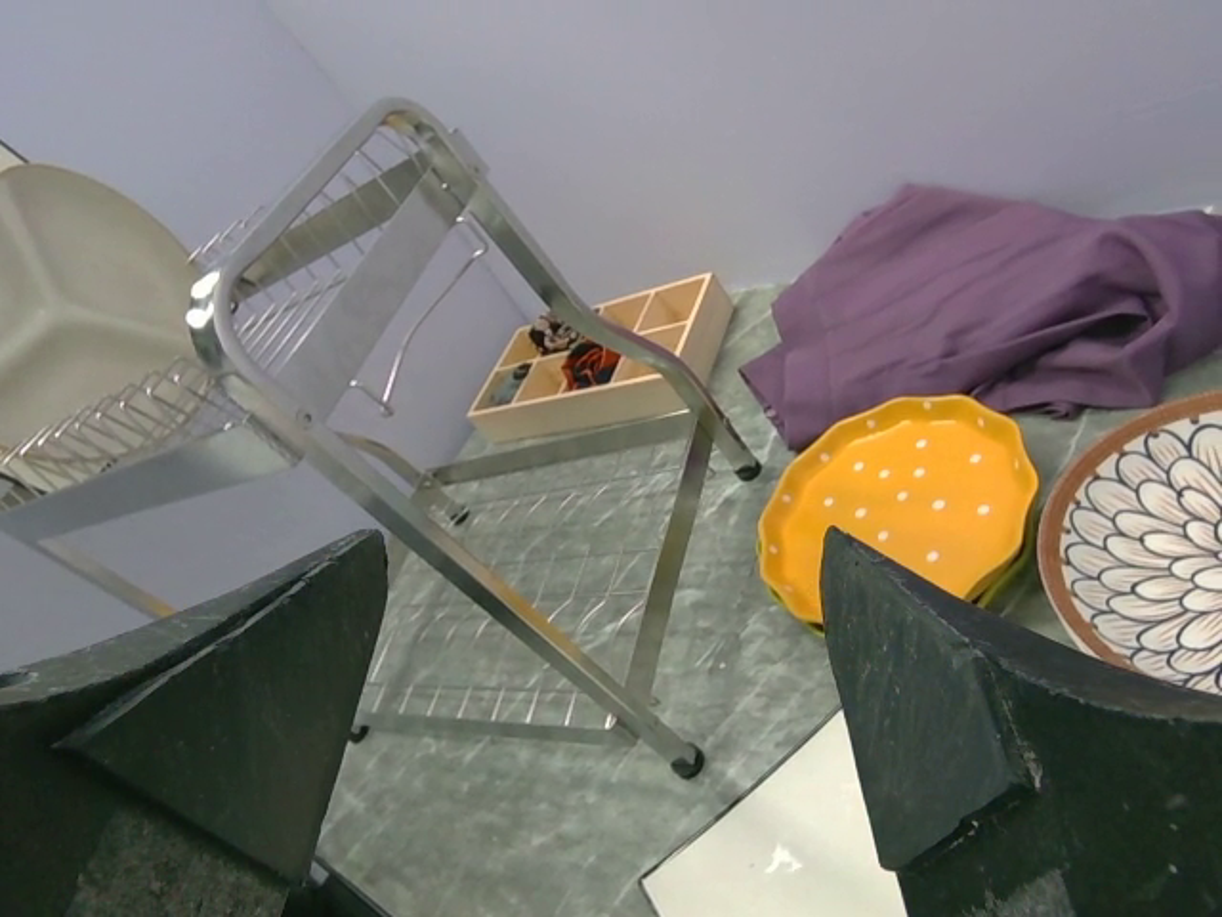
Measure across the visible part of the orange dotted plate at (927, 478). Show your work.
Actual size ≈ 19.4 cm
Edges: (759, 528), (1037, 480)
Size in pixels = √((1037 - 759)² + (528 - 480)²) = 282 px
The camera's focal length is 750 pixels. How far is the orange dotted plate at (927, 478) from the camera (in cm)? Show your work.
Depth = focal length × actual size / size in pixels = 750 × 19.4 / 282 = 51.6 cm
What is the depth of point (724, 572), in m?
0.612
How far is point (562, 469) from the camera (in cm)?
83.7
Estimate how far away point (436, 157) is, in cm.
42.9
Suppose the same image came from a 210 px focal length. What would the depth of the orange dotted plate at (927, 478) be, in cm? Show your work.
Depth = focal length × actual size / size in pixels = 210 × 19.4 / 282 = 14.4 cm
